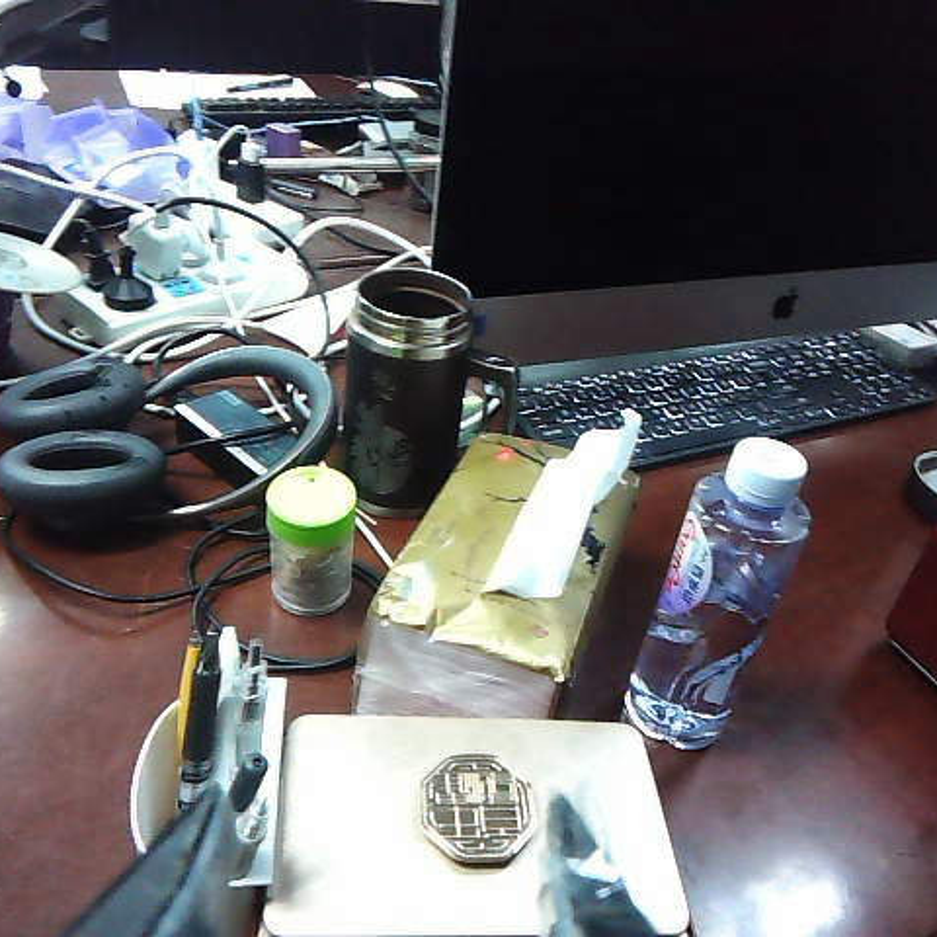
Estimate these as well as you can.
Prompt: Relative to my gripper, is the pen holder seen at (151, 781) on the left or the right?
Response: left

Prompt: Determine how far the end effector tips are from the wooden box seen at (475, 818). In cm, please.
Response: 25.6 cm

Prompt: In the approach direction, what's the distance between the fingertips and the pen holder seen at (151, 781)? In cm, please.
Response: 15.4 cm

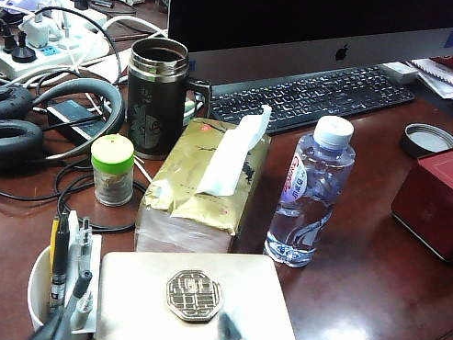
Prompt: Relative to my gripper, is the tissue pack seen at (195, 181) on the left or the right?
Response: right

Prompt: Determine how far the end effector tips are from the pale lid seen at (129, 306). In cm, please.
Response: 24.2 cm

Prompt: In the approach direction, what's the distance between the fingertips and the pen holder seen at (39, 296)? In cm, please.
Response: 15.2 cm

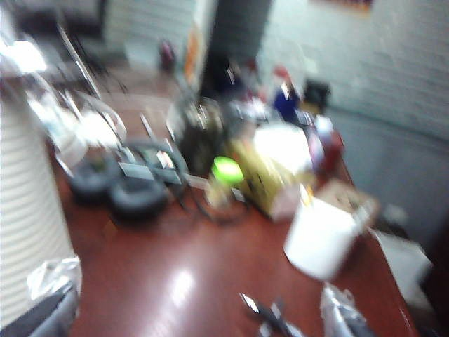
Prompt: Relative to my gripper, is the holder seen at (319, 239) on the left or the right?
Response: right

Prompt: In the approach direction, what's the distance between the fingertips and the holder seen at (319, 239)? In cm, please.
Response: 29.6 cm

